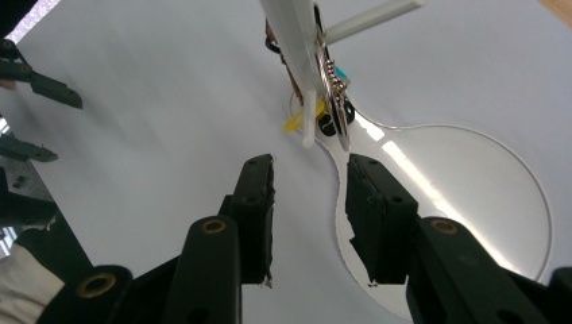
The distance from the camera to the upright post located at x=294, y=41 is 5.2in.
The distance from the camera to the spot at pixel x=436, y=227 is 2.8in.
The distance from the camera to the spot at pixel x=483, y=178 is 9.8in.
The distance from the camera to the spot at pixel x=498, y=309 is 1.9in.
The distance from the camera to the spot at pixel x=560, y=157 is 9.4in.
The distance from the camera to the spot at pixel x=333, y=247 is 10.7in.
